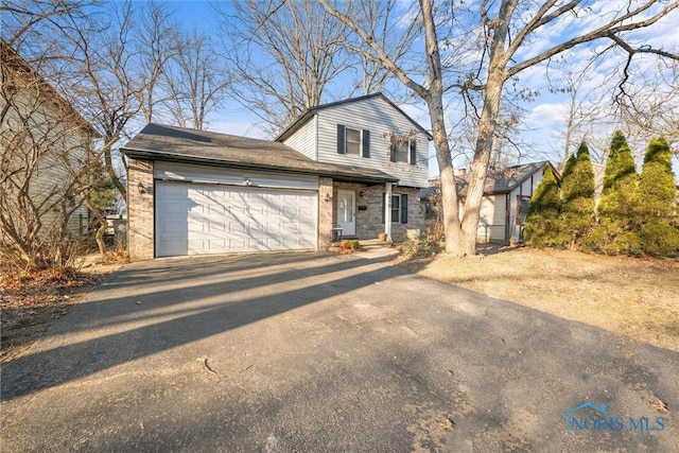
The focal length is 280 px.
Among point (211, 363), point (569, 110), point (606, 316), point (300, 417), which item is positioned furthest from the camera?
point (569, 110)

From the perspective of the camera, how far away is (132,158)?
7.57 m

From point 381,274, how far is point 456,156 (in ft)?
23.2

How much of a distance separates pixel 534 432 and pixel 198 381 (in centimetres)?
246

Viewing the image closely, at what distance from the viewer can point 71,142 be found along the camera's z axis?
6.39 m

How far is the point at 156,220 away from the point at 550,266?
34.1ft

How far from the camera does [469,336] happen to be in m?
3.27

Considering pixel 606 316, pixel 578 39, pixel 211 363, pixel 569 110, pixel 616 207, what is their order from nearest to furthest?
pixel 211 363
pixel 606 316
pixel 578 39
pixel 616 207
pixel 569 110

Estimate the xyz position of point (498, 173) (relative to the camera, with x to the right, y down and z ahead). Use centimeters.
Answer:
(691, -231, 1228)

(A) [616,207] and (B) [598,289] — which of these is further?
(A) [616,207]

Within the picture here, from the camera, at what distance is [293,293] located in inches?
194

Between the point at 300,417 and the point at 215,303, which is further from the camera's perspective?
the point at 215,303

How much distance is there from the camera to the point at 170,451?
161cm

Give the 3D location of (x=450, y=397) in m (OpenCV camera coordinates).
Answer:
(0.85, 1.32, 2.17)

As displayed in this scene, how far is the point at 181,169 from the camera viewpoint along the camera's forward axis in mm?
8211

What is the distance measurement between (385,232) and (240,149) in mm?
6751

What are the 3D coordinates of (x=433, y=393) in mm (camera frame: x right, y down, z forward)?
(739, 1311, 2219)

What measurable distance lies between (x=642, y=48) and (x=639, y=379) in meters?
8.88

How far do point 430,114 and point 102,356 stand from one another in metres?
8.33

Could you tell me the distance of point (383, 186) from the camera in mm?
13078

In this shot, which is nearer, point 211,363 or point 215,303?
point 211,363

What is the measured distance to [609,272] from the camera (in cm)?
645

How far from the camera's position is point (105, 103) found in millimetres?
6707
